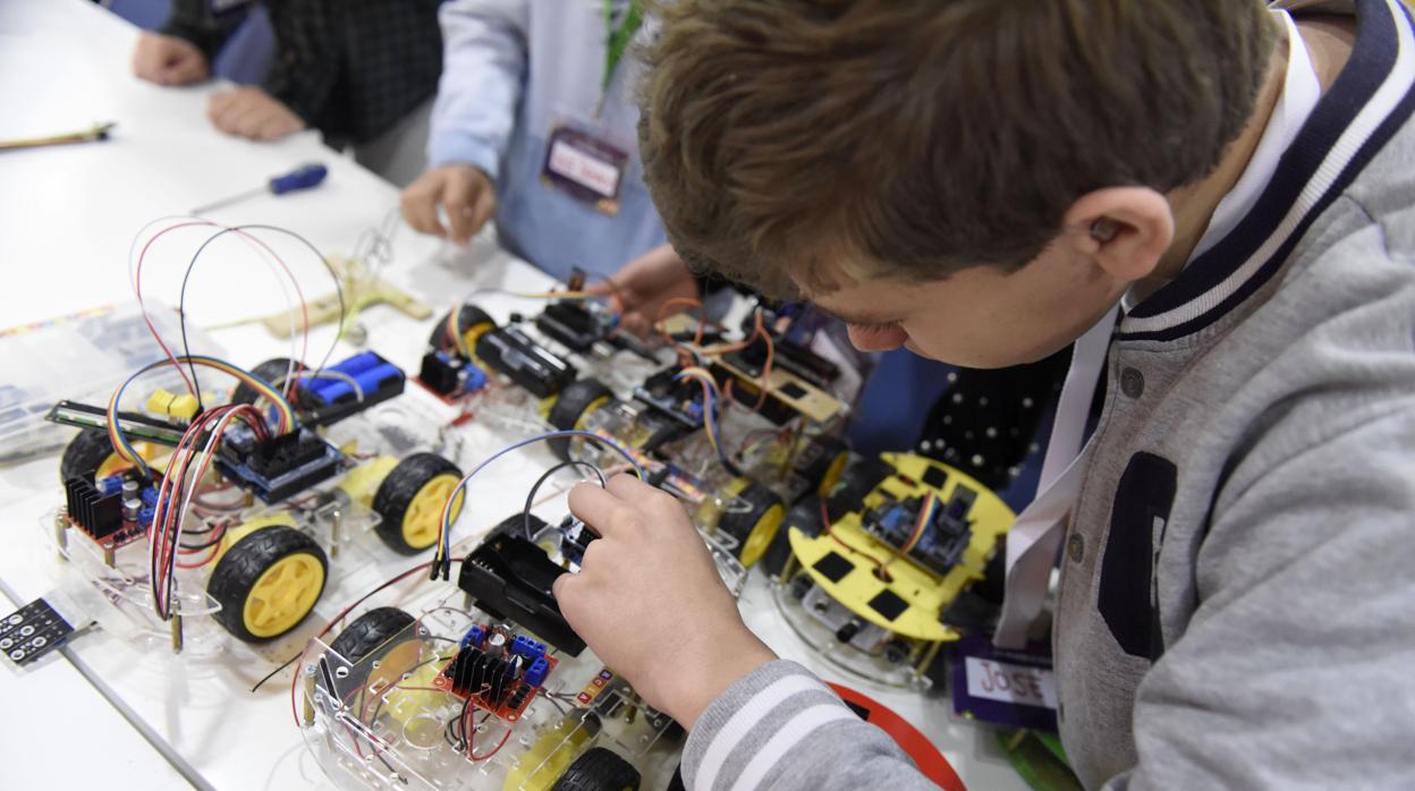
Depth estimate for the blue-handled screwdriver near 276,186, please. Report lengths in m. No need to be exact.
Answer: 0.99 m.
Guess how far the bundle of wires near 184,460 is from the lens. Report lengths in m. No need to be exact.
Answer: 0.60 m from the camera.
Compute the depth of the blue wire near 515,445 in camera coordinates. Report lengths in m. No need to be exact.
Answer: Depth: 0.63 m.
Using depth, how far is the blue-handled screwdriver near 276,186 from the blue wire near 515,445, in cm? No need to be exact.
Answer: It's about 48 cm.
